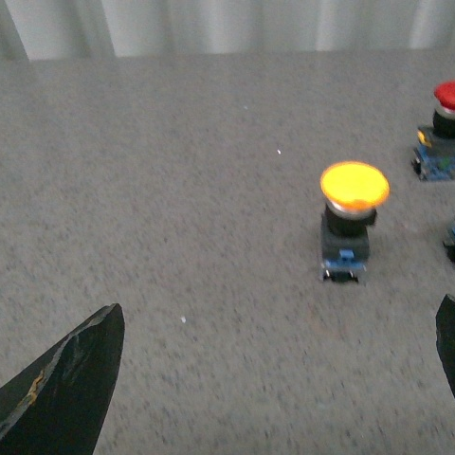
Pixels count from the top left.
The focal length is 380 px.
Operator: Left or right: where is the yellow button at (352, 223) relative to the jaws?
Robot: Right.
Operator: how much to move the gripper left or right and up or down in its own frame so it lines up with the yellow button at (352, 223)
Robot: Right: 57 millimetres / down: 40 millimetres.
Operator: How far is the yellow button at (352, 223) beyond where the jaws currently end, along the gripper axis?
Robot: 118 millimetres.
